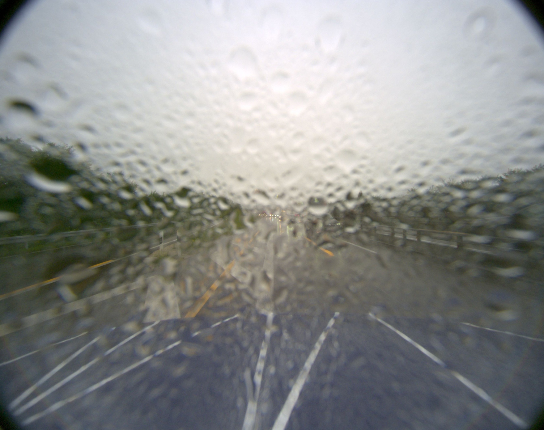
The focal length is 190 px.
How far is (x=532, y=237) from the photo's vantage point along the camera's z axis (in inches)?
259

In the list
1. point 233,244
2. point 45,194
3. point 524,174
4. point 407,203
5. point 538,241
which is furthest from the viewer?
point 407,203

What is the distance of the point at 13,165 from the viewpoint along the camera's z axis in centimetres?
1257

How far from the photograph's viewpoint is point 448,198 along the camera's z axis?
42.5 metres

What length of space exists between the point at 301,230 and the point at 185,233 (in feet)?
38.0

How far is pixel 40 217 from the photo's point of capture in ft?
44.0

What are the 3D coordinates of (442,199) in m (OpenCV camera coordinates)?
(37.85, -3.90, 42.79)

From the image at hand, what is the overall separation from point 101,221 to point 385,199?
74966mm

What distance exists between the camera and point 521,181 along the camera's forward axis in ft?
98.2

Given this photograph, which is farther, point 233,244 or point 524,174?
point 524,174

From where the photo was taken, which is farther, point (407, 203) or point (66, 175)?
point (407, 203)

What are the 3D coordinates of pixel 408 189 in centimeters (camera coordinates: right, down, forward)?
(3831, -771, 5389)

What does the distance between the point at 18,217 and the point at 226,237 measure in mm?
12929

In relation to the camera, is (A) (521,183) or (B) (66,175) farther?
(A) (521,183)

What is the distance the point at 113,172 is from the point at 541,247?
34128 millimetres

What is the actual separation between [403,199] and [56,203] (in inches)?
2786

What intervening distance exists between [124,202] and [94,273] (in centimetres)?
2272

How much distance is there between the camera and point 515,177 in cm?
3069

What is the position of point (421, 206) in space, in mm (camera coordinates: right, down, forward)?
(37527, -2661, 48122)

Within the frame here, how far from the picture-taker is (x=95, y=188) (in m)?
18.1

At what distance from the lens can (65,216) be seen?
16594mm

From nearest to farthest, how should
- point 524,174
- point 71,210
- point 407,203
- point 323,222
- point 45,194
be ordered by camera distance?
point 323,222
point 45,194
point 71,210
point 524,174
point 407,203

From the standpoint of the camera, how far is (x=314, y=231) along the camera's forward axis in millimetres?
12602
